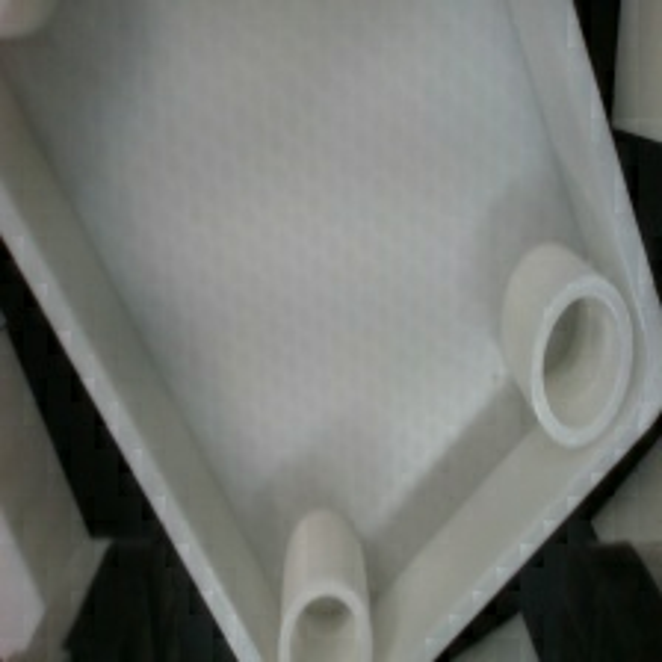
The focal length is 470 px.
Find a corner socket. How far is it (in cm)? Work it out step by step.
Location: (326, 592)
Edges: (285, 585), (367, 585)
Span in pixels = 367 - 285 = 82 px
Actual span ≈ 3.3 cm
Depth = focal length · actual span / span in pixels = 470 · 3.3 / 82 = 18.9 cm
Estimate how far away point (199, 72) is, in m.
0.157
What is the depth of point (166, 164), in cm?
16.2
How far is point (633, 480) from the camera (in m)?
0.190
